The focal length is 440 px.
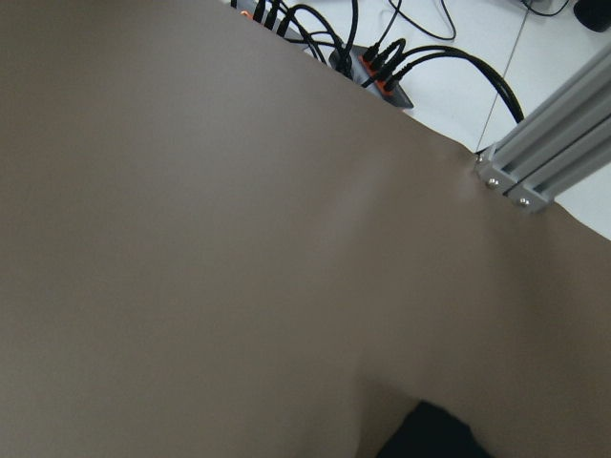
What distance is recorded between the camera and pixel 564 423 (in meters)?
0.312

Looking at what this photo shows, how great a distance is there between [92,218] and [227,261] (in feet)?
0.303

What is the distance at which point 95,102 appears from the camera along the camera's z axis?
0.331m

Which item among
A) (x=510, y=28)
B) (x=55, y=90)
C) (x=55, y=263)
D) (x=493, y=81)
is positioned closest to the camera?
(x=55, y=263)

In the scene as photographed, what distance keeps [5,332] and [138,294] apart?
0.073 metres

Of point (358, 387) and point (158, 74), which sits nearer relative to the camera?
point (358, 387)

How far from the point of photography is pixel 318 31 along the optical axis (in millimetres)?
529

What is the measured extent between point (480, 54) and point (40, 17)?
1.739 ft

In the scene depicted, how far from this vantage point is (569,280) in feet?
1.246

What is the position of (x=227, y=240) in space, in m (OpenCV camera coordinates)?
(-0.055, 0.007, 0.310)

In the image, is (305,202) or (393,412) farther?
(305,202)

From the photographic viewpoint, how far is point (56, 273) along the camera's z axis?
0.882 ft

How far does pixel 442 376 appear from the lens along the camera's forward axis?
0.303m

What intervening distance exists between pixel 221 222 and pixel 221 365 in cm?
9.9

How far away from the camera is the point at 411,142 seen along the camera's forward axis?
1.319 feet

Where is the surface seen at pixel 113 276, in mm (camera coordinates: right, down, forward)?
(-120, 28, 277)

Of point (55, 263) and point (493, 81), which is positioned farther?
point (493, 81)

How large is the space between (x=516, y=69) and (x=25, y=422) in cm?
67.7

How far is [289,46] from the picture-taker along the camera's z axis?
41.4 centimetres

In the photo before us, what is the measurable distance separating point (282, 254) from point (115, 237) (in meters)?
0.111

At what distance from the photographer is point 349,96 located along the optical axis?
406 millimetres

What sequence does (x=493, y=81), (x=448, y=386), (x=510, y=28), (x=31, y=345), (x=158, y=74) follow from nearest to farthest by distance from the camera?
(x=31, y=345), (x=448, y=386), (x=158, y=74), (x=493, y=81), (x=510, y=28)

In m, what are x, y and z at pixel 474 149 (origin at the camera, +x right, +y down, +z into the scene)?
(0.202, -0.099, 0.534)
